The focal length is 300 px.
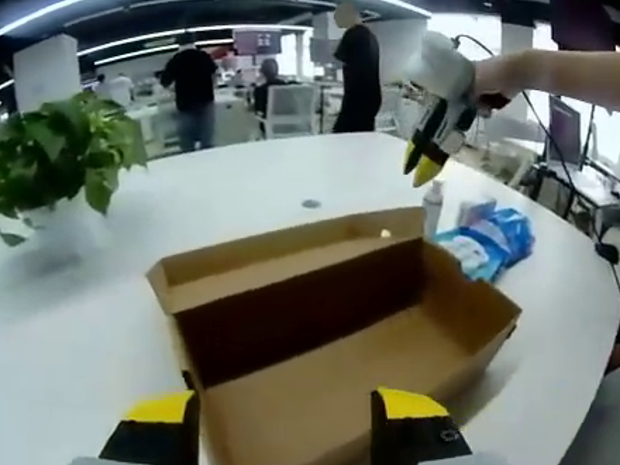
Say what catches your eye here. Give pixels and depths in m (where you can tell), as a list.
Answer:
- potted plant (50, 166): 0.298 m
- small clear bottle (433, 209)
- shoe box (338, 336): 0.316 m
- blue wipes pack (493, 237): 0.451 m

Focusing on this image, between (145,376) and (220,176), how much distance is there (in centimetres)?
58.3

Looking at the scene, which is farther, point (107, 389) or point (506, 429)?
point (107, 389)

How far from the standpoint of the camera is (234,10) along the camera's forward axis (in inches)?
182.69

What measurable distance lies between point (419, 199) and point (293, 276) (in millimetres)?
492

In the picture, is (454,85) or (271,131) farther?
(271,131)

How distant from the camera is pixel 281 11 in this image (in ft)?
16.559

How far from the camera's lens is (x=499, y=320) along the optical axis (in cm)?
25.4

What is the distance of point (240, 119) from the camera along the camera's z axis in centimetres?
288.3

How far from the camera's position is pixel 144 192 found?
676 mm

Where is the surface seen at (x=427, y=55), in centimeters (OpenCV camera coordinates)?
(13.7, -20.4, 27.9)

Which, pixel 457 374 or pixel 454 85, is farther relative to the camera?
pixel 454 85

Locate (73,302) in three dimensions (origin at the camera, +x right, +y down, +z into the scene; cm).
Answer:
(-35.0, 9.5, 33.1)

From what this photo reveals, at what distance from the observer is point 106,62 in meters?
4.383

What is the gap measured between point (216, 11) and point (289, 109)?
4256 millimetres

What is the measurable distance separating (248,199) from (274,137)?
2.093m

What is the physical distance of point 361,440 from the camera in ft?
0.507

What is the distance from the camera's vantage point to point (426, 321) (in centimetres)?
33.7
